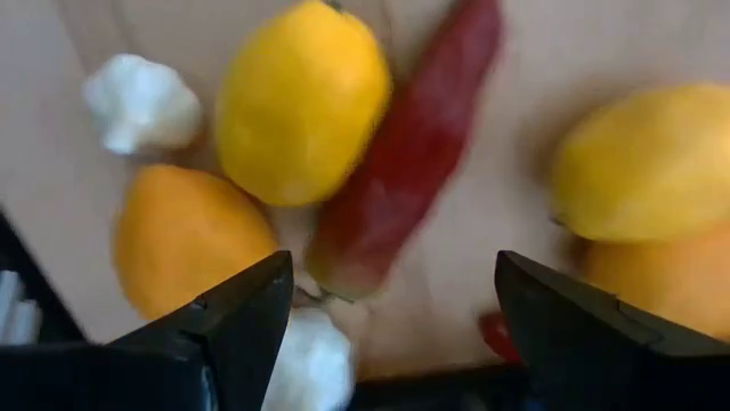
| fingertips → the lemon at [299, 101] | 56mm. |
